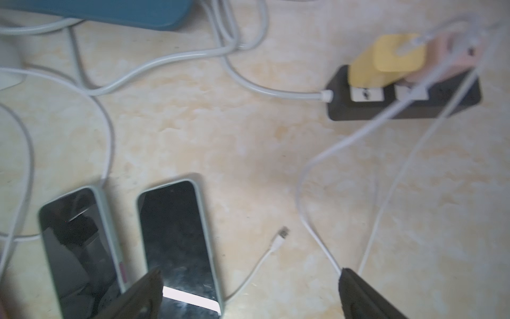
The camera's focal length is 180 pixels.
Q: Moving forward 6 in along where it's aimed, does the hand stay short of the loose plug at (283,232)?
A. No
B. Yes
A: A.
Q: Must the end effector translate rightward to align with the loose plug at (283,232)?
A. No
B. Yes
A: B.
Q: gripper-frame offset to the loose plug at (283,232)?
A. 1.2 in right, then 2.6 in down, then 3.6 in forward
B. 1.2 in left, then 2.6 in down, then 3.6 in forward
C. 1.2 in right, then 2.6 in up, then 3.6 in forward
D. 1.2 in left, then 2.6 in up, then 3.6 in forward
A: A.
